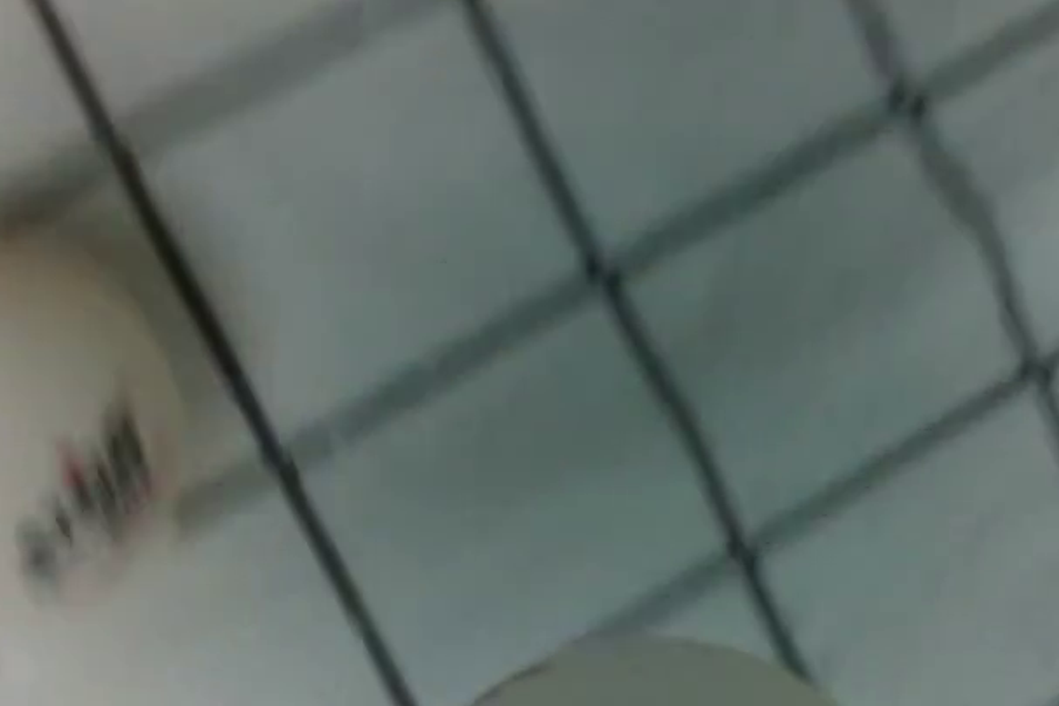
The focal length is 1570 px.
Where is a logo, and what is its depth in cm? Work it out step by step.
Location: (82, 520)
Edges: (20, 549), (146, 452)
Size in pixels = sqrt((146 - 20)^2 + (549 - 452)^2) = 159 px
Physical size ≈ 1.8 cm
Depth = focal length * physical size / size in pixels = 1570 * 1.8 / 159 = 17.8 cm
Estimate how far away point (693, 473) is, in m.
0.212
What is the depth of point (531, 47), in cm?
20.8
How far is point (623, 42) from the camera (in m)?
0.211
